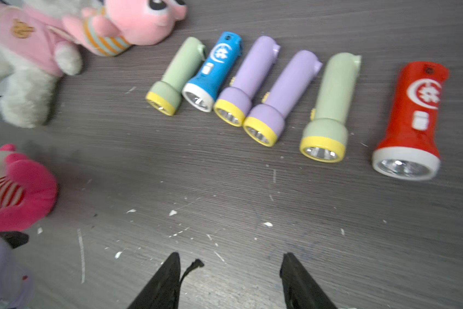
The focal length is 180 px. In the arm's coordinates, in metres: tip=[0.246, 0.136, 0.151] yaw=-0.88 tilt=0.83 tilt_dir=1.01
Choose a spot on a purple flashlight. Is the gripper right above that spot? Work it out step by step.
Purple flashlight: pixel (264, 124)
Spot straight below the gripper: (273, 238)
Error right in the picture ≈ 0.002 m
Error up in the picture ≈ 0.117 m
Picture right, in the arm's axes = (cos(yaw), sin(yaw)) = (cos(-0.88), sin(-0.88)) = (0.637, -0.771)
Picture up, in the arm's axes = (-sin(yaw), cos(yaw)) = (0.771, 0.637)
Move = error right · picture right + error up · picture up = 0.002 · (0.637, -0.771) + 0.117 · (0.771, 0.637) = (0.091, 0.073) m
Goal = tip + move = (0.246, 0.136) + (0.091, 0.073) = (0.337, 0.209) m
Length of the move = √(0.091² + 0.073²) = 0.117 m
Lined up (within 0.02 m)? 0.117 ≥ 0.02, so no
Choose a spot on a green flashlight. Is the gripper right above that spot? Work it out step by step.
Green flashlight: pixel (324, 138)
Spot straight below the gripper: (273, 238)
Error right in the picture ≈ 0.063 m
Error up in the picture ≈ 0.095 m
Picture right, in the arm's axes = (cos(yaw), sin(yaw)) = (cos(-0.88), sin(-0.88)) = (0.637, -0.771)
Picture up, in the arm's axes = (-sin(yaw), cos(yaw)) = (0.771, 0.637)
Move = error right · picture right + error up · picture up = 0.063 · (0.637, -0.771) + 0.095 · (0.771, 0.637) = (0.113, 0.012) m
Goal = tip + move = (0.246, 0.136) + (0.113, 0.012) = (0.359, 0.148) m
Length of the move = √(0.113² + 0.012²) = 0.114 m
Lined up (within 0.02 m)? 0.114 ≥ 0.02, so no
